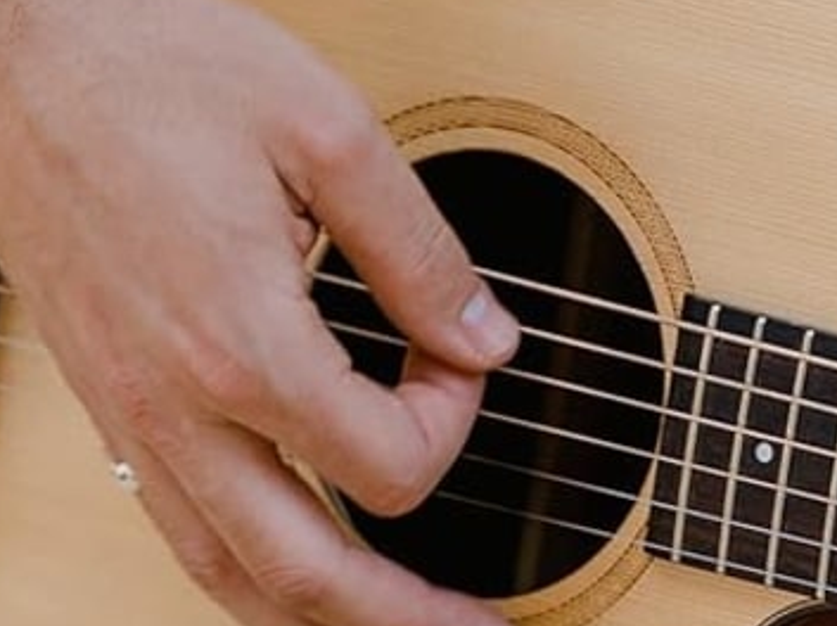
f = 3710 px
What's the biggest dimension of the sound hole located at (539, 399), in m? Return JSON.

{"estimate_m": 0.096}

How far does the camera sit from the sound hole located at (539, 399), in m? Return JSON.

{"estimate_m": 0.820}

